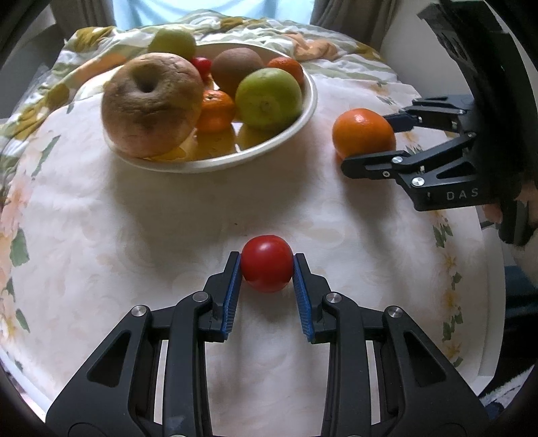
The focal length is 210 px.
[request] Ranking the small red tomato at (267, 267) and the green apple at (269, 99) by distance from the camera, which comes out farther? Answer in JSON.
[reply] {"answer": "green apple"}
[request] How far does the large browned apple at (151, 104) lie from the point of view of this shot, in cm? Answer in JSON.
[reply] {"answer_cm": 8.7}
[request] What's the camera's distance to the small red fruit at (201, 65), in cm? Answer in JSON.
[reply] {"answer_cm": 17.9}
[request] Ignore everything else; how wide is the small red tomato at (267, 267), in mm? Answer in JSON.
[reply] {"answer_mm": 29}
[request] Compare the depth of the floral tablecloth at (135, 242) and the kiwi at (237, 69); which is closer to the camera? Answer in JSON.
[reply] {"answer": "floral tablecloth"}
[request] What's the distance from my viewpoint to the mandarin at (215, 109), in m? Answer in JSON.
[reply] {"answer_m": 0.141}
